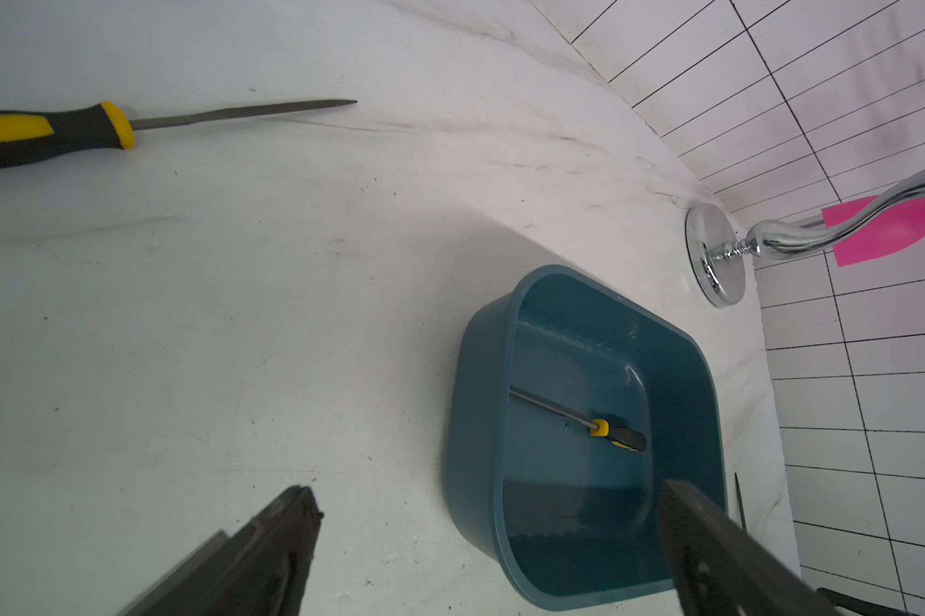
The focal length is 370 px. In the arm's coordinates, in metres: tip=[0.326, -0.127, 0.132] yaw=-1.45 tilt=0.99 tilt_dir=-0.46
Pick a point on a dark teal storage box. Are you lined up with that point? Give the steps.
Dark teal storage box: at (551, 497)
Spot straight below the gripper: (324, 458)
Offset right in the image ≈ 0.161 m
Offset up in the image ≈ -0.035 m
Image right, in the arm's axes = (cos(yaw), sin(yaw)) = (cos(-1.45), sin(-1.45)) = (0.121, -0.993)
Image up, in the arm's axes = (-sin(yaw), cos(yaw)) = (0.993, 0.121)
Move = offset right × image right + offset up × image up = 0.161 × (0.121, -0.993) + (-0.035) × (0.993, 0.121) = (-0.015, -0.164) m
Goal = tip + move = (0.326, -0.127) + (-0.015, -0.164) = (0.311, -0.291) m
Distance to move = √((-0.015)² + (-0.164)²) = 0.165 m
Lined up (within 0.02 m)? 0.165 ≥ 0.02, so no
